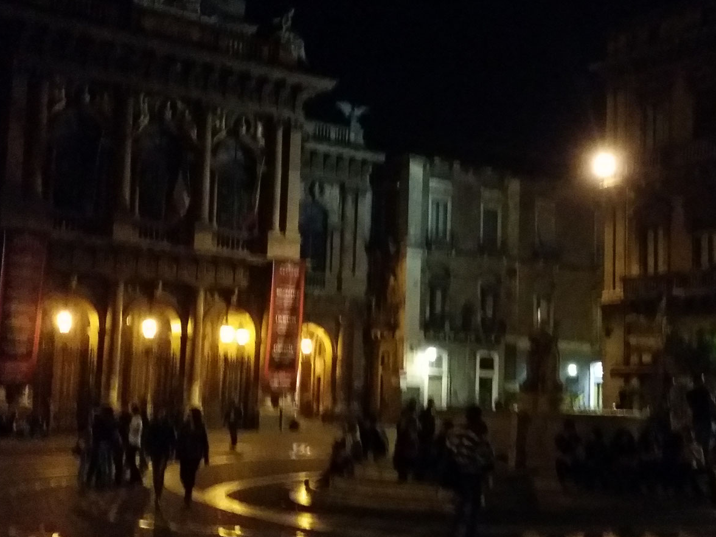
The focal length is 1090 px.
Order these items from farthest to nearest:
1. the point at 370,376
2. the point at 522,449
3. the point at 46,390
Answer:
the point at 370,376
the point at 46,390
the point at 522,449

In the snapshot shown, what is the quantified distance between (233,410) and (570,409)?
11507 millimetres

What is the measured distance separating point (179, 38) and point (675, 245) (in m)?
19.0

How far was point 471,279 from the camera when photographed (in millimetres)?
51596

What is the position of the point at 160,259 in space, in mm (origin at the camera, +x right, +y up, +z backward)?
(-6865, 319, -39000)

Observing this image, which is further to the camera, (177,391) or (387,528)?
(177,391)

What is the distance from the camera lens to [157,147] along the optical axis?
39770 millimetres

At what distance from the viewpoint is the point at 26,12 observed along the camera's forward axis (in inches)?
1414

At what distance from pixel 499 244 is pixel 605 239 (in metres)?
12.2

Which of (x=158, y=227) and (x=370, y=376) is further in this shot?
(x=370, y=376)

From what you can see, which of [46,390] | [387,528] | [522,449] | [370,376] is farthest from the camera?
[370,376]

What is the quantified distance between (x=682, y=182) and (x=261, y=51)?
16.4 metres

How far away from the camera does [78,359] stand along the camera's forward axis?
3783cm

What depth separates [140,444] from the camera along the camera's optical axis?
21.4 meters

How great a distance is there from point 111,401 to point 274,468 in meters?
13.7

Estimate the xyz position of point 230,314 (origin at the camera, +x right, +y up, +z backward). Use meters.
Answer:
(-4.65, -1.70, -40.83)

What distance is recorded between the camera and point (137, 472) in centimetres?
2090

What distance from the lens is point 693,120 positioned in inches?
1476

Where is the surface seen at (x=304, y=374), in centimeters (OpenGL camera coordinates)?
(-226, -454, -4697)

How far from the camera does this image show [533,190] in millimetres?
53596

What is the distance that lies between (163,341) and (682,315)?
1828 centimetres

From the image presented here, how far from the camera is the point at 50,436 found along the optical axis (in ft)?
116
